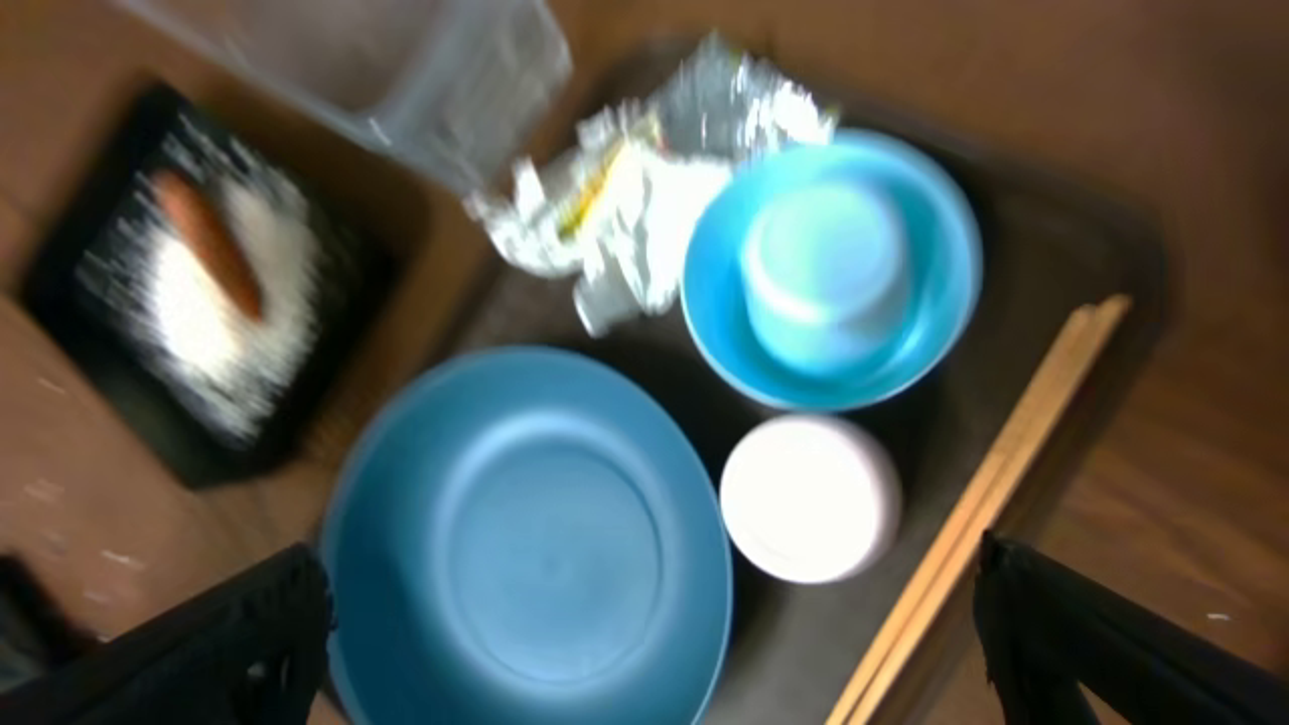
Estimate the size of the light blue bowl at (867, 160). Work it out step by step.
True size ~ 12.1 cm
Edge pixels: (688, 323), (976, 227)
Size in the image = sqrt((976 - 688)**2 + (323 - 227)**2) = 304 px
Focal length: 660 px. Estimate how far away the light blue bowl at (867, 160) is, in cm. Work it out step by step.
Distance = focal length * true size / size in the image = 660 * 12.1 / 304 = 26.3 cm
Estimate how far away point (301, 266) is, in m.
0.421
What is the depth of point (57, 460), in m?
0.464
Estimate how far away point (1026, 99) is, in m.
0.306
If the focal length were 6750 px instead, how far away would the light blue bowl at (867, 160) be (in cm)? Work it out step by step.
Distance = focal length * true size / size in the image = 6750 * 12.1 / 304 = 268.7 cm
